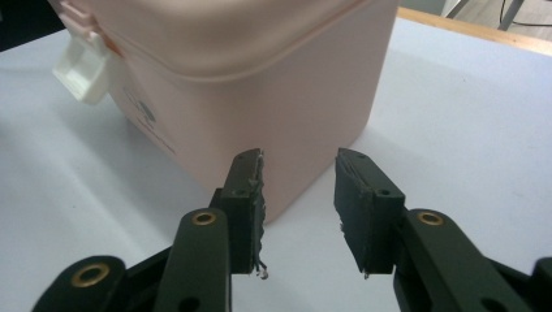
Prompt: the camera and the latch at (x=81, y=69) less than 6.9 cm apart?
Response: no

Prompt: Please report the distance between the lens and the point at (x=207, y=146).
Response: approx. 14.6 cm

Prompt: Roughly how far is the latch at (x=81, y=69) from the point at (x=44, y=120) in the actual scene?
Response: approx. 20.0 cm

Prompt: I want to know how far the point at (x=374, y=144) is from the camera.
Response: approx. 24.1 cm

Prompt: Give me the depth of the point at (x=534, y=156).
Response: approx. 22.2 cm

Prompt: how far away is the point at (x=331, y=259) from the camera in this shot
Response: approx. 18.2 cm

